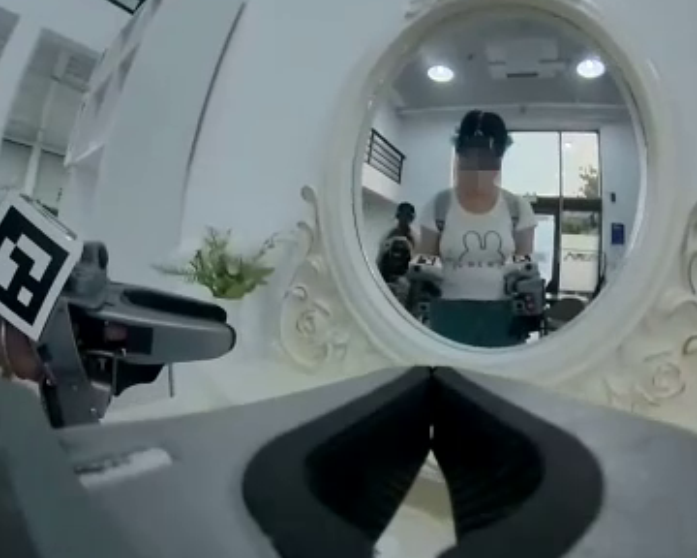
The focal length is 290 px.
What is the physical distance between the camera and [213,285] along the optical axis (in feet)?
1.76

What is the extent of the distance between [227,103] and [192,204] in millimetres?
301

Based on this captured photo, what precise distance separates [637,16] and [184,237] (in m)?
1.15

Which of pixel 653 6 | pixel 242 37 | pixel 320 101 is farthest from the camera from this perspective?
pixel 242 37

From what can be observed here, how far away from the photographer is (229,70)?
770mm

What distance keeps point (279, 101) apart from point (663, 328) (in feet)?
2.65

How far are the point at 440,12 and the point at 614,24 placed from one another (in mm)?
297

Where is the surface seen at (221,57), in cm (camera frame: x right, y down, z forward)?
(-47.1, -69.9, 80.7)

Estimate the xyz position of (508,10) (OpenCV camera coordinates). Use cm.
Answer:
(24.5, -45.1, 30.8)

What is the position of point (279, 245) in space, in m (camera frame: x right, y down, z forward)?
(-0.131, -0.061, 0.564)

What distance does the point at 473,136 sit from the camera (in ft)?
1.30

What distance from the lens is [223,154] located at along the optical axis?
2.400 ft

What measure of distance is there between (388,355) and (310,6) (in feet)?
2.75

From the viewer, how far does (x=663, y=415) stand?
217 millimetres

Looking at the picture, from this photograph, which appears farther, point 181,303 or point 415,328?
point 415,328

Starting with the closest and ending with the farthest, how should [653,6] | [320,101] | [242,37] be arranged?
[653,6], [320,101], [242,37]

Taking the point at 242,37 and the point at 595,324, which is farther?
the point at 242,37

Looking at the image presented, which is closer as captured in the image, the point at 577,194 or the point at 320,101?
the point at 577,194

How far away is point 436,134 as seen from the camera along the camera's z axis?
0.43m

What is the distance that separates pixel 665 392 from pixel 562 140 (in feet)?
1.23

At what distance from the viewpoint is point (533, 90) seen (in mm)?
327

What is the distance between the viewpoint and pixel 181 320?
0.21 metres

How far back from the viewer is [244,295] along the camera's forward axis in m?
0.57
